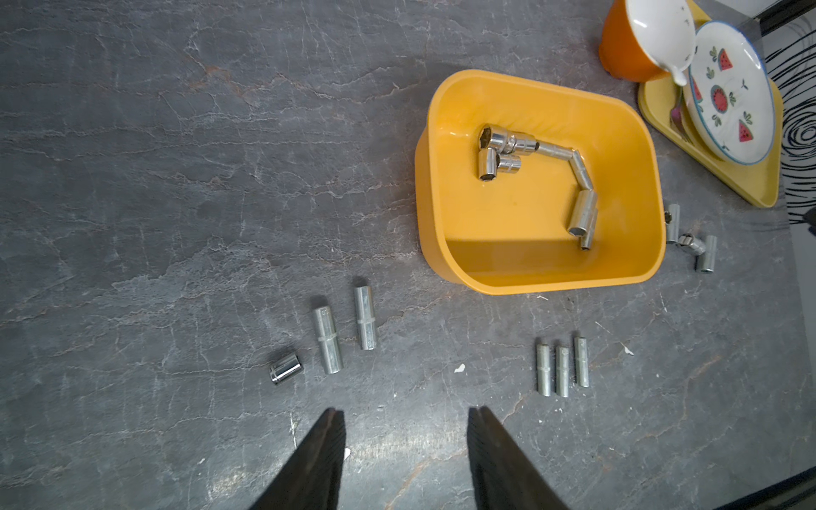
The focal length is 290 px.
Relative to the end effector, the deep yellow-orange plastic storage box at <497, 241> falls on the right.
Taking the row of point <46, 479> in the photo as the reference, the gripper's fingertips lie above it.
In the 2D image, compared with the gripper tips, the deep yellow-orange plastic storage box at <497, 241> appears higher.
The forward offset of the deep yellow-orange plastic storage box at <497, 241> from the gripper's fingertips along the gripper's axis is 201 mm.
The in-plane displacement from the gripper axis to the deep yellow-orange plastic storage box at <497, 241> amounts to 93 mm right and 28 mm down.
